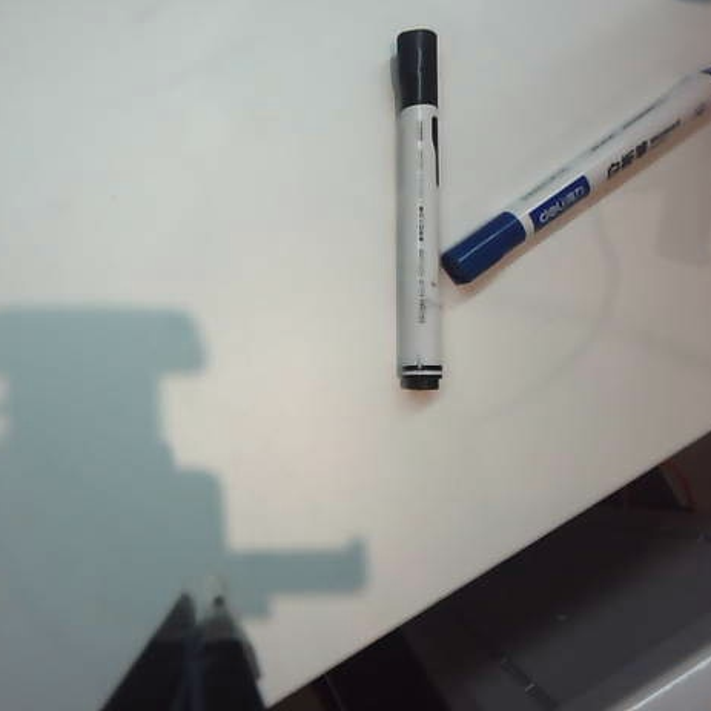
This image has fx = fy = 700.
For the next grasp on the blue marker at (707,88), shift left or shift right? Easy: right.
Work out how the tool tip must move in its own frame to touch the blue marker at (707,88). Move 18.7 cm right, 3.2 cm up and 23.9 cm forward.
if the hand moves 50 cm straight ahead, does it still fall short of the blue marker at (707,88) No
